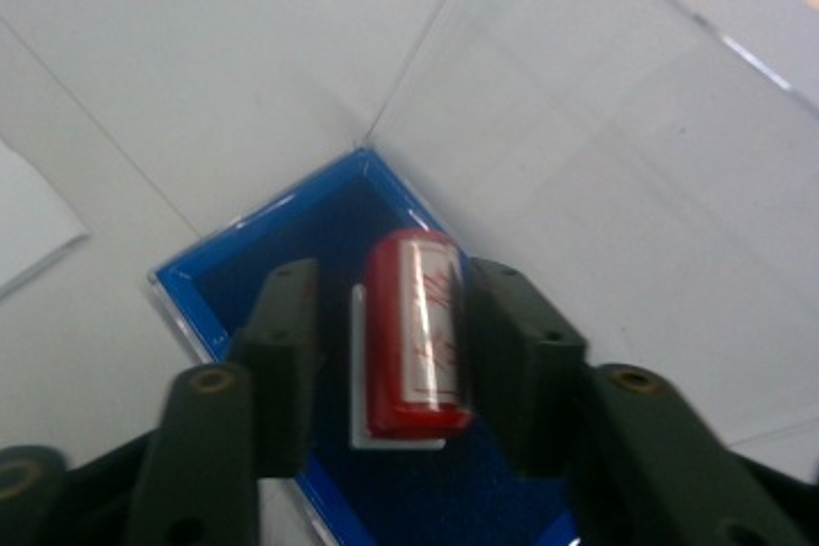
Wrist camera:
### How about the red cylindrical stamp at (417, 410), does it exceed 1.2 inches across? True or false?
False.

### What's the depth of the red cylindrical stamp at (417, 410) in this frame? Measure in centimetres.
Somewhere near 9.1 centimetres.

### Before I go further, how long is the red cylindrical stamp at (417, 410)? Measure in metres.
About 0.043 metres.

